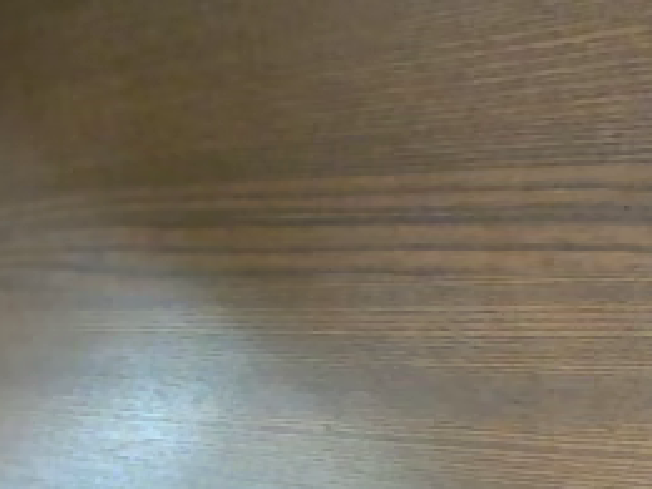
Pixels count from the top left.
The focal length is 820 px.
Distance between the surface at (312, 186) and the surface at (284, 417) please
101 millimetres
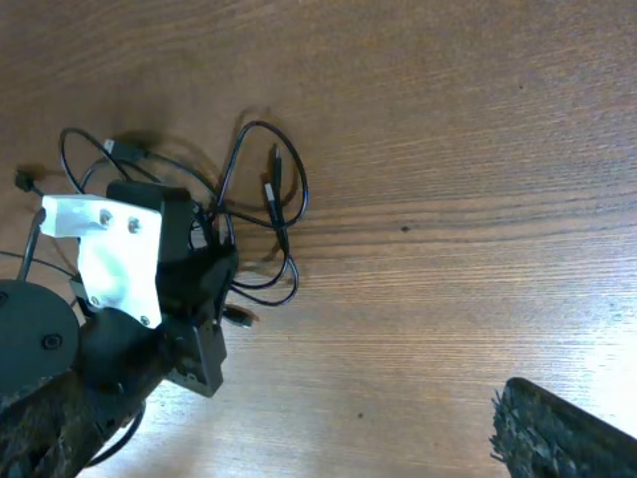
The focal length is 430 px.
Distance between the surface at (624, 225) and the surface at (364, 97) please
171 millimetres
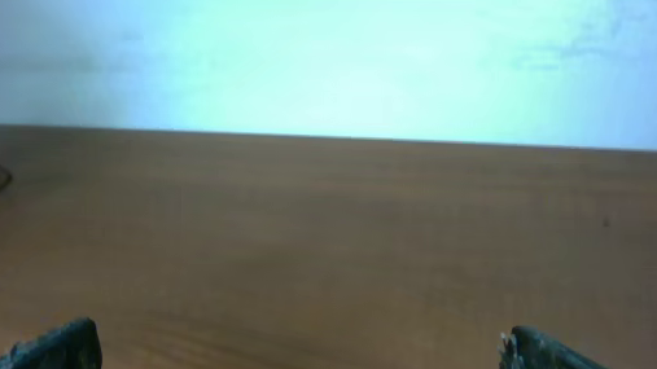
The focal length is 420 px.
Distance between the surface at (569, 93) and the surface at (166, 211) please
557 millimetres
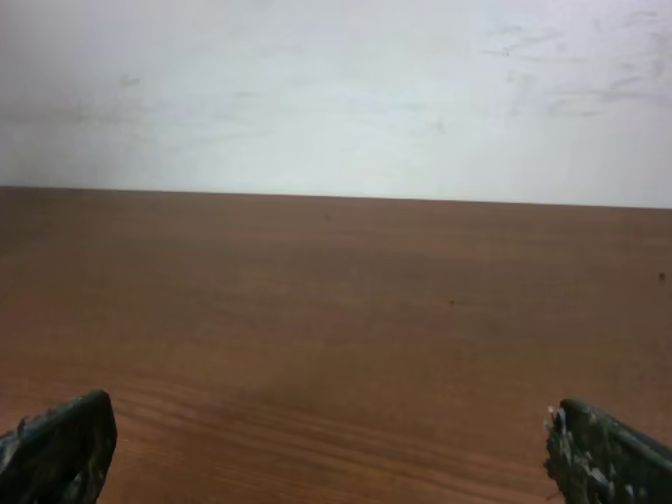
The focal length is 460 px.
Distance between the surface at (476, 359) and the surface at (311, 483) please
158 millimetres
